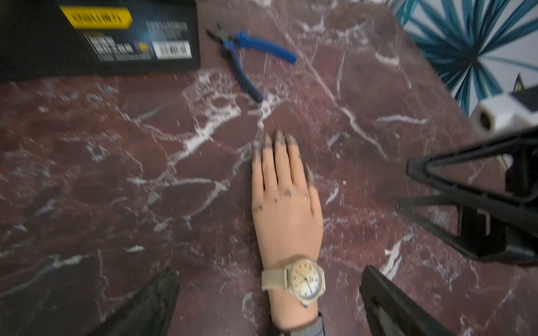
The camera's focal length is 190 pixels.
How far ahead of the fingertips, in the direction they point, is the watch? 1.7 inches along the approach axis.
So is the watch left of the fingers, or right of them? From what I can see, right.
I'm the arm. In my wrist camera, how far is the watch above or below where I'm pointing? The watch is 2.9 inches down.
